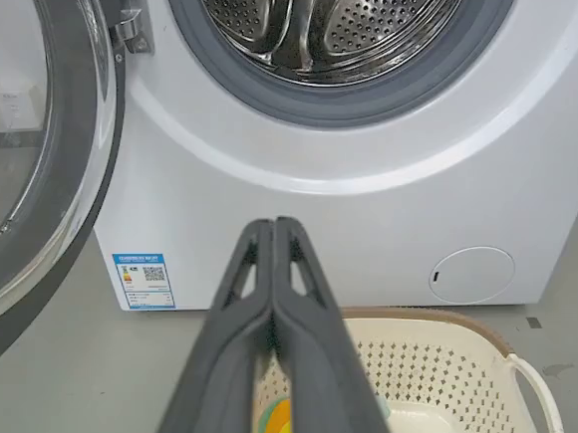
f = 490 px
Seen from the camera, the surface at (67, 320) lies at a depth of 74 cm.
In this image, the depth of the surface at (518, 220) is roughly 60 cm.
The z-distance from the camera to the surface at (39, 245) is 32 cm.
